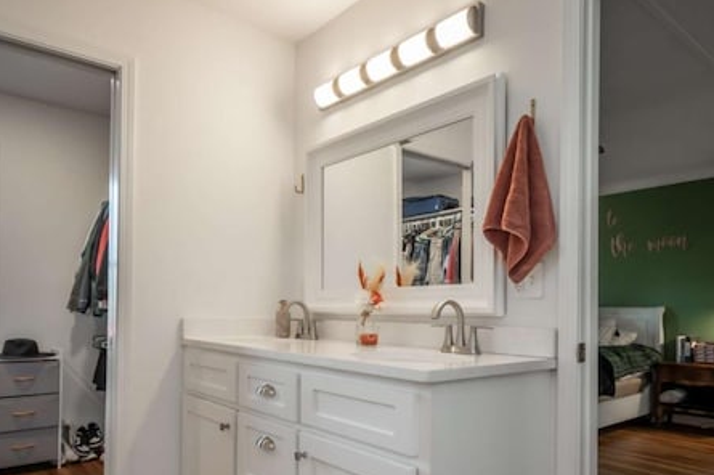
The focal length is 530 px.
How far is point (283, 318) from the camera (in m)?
2.600
